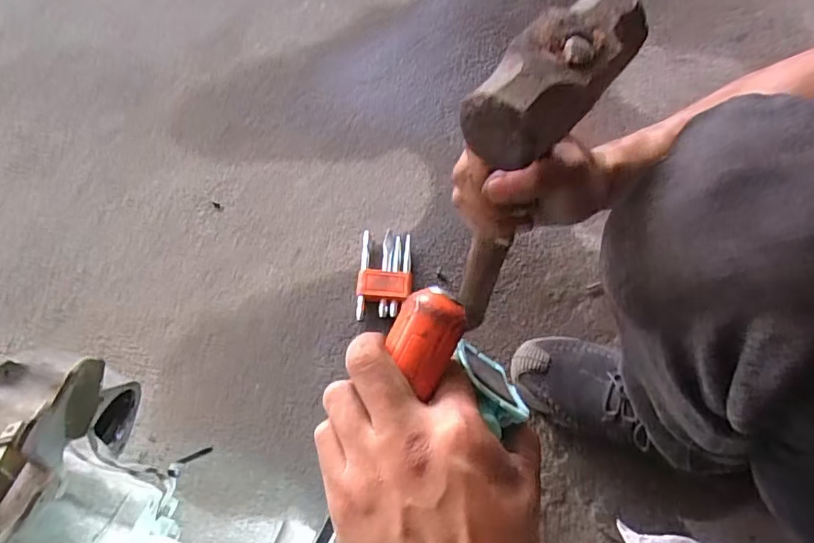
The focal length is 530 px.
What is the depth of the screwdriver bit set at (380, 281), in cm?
68.5
